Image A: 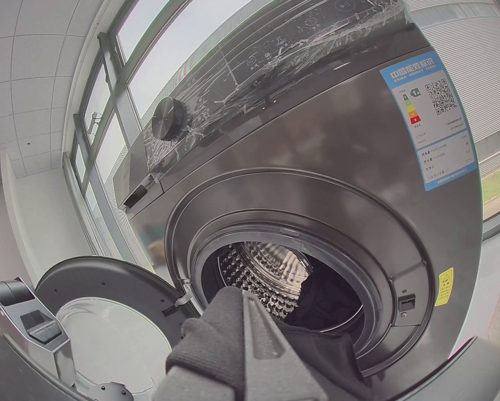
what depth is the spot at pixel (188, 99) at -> Approximately 18.6 centimetres.
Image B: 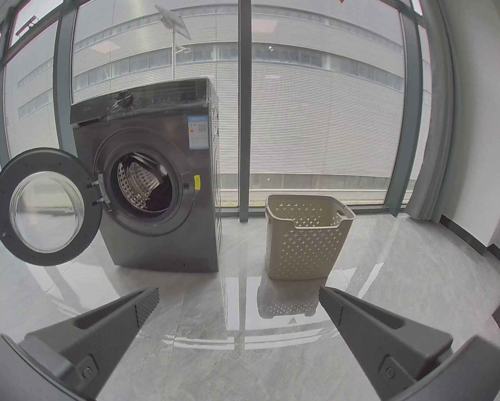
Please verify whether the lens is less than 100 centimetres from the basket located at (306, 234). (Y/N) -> Y.
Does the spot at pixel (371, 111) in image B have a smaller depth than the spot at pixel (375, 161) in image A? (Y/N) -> N.
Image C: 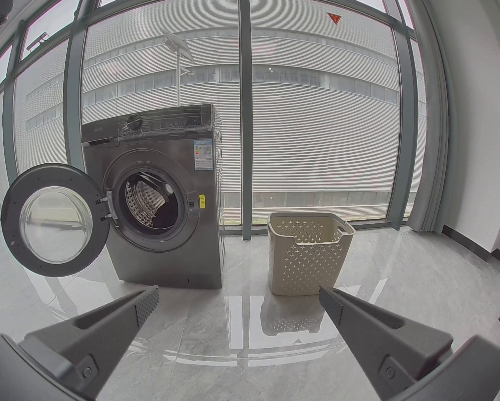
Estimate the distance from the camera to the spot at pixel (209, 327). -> Approximately 59.4 centimetres.
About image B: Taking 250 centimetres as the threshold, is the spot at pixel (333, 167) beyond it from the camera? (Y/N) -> N.
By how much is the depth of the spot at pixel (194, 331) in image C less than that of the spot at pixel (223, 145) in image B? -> 58.6 centimetres.
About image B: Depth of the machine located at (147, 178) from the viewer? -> Approximately 62.0 centimetres.
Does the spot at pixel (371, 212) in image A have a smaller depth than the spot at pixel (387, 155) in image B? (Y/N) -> Y.
